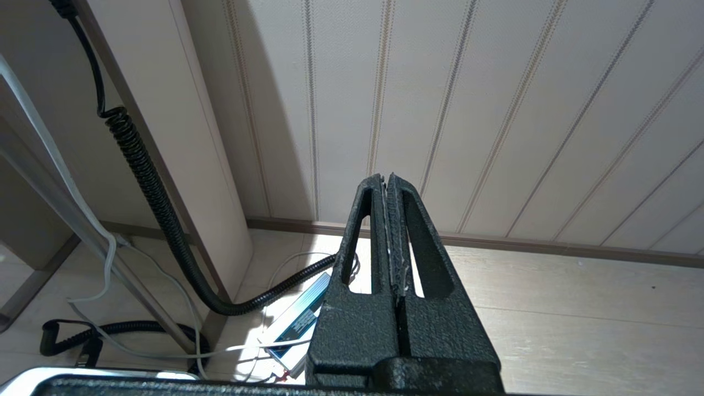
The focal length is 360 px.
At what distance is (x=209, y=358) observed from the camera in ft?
2.393

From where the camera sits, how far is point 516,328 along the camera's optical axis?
0.788 metres

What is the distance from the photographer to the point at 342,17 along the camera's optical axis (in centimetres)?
54.7

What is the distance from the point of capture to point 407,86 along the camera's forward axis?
2.038 ft

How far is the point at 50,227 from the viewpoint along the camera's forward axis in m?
0.872

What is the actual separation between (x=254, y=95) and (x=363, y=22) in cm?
25.5

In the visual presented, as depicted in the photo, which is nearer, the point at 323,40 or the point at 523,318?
the point at 323,40

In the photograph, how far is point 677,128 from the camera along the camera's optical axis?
616 millimetres

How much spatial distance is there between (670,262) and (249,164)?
1099 millimetres

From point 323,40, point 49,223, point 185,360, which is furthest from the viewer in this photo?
point 49,223

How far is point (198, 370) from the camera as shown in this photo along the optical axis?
0.705m

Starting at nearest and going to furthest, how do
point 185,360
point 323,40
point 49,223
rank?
point 323,40 < point 185,360 < point 49,223

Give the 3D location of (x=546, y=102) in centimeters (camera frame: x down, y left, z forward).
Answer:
(-16.9, -33.9, 60.5)

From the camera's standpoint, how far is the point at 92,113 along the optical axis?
65.5cm

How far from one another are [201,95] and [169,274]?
50.4 centimetres

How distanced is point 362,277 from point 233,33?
567 millimetres

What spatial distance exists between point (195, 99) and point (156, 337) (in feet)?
1.710

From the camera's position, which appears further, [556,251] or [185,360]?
[556,251]

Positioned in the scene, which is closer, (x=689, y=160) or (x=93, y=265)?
(x=689, y=160)

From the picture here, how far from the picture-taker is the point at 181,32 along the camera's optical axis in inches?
20.44

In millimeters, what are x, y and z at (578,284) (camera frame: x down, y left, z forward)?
(210, -564, 863)

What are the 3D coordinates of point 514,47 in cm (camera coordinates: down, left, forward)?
(-23.7, -25.5, 54.2)

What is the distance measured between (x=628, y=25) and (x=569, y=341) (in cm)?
63.4
